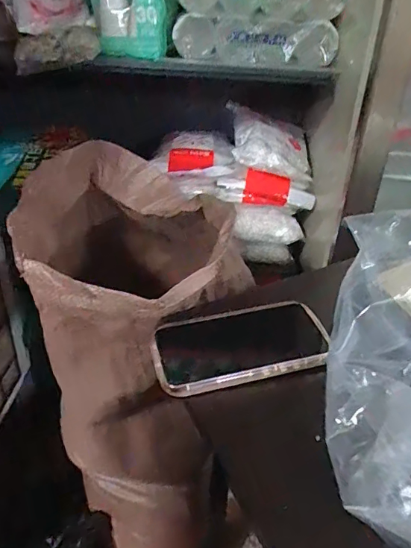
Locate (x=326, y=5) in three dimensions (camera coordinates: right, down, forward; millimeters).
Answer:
(203, -450, 734)

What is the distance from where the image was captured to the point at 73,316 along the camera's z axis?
49.9cm

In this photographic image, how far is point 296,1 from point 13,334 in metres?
0.763

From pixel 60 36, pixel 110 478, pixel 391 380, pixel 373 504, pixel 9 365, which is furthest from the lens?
pixel 9 365

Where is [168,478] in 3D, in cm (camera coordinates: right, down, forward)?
(-5.4, 30.1, 69.7)

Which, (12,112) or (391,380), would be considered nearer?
(391,380)

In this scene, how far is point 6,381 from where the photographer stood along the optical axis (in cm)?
84.6

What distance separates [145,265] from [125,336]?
1.326 feet

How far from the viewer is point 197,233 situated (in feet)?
2.518

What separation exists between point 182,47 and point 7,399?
706 mm

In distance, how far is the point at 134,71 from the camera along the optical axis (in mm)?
696

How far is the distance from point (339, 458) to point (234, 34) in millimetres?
678

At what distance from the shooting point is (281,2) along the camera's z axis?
2.395 feet

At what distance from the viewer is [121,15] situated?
0.757 m

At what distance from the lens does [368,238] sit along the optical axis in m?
0.504

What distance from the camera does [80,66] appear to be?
73.3 cm

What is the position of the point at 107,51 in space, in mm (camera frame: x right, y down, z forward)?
(-168, -379, 755)

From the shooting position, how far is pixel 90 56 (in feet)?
2.430

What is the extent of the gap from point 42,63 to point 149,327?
476 mm

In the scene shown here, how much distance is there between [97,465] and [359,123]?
2.192ft

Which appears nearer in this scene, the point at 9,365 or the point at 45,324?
the point at 45,324

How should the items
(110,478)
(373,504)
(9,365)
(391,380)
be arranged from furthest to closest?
(9,365) > (110,478) > (391,380) > (373,504)

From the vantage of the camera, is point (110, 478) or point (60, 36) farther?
point (110, 478)
